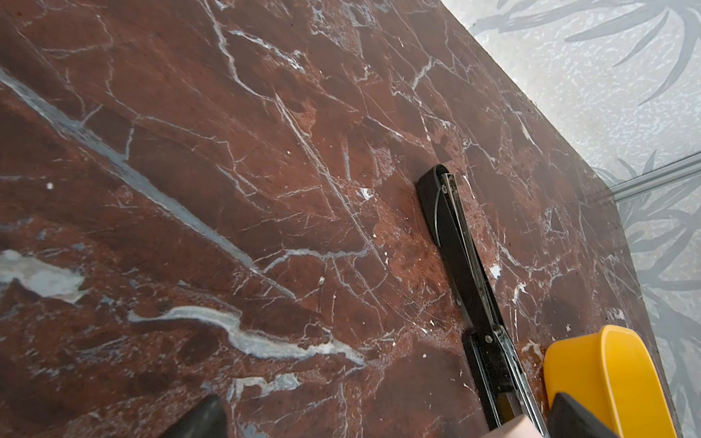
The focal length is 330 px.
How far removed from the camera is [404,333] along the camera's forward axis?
235 mm

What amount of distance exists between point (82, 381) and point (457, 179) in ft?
1.04

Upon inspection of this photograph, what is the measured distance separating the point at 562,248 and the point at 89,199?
1.733 feet

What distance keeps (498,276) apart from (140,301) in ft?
1.01

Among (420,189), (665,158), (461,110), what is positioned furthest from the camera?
(665,158)

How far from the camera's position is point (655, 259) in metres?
0.69

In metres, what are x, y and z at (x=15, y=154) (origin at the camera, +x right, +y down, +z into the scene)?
(-0.136, -0.025, 0.152)

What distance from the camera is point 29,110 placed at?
0.522 ft

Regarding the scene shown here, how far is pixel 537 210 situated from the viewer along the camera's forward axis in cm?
44.5

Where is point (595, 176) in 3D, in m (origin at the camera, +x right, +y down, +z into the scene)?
(0.579, -0.093, 0.709)

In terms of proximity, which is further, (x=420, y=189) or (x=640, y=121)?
(x=640, y=121)

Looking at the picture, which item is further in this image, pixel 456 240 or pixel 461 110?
pixel 461 110

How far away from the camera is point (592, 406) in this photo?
0.27 m

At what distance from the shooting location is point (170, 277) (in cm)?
16.7

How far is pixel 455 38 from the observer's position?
0.46 metres

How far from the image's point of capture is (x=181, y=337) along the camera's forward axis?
161mm

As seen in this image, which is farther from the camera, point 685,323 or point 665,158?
point 665,158

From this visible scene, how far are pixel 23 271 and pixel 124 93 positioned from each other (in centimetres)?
9.1

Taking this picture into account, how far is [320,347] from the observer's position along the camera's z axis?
196mm

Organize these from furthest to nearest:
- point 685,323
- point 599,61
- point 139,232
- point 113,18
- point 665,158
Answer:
point 665,158 > point 685,323 > point 599,61 > point 113,18 > point 139,232

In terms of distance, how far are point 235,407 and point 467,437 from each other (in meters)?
0.18

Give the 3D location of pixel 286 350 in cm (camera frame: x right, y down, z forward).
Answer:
(-3.4, 6.8, 18.5)
